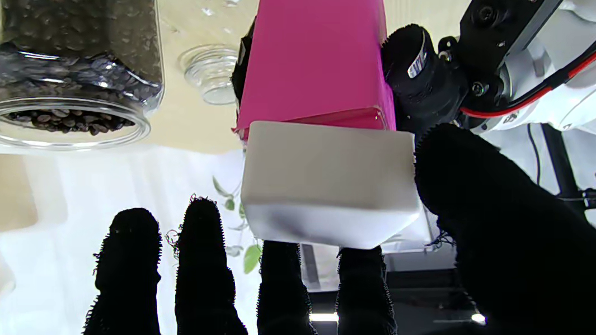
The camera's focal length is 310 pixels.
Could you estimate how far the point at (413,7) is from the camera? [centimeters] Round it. 35
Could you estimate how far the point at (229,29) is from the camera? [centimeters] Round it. 35
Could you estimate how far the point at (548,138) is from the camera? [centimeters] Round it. 74
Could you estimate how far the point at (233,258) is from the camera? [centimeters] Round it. 92
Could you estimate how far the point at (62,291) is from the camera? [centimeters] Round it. 45
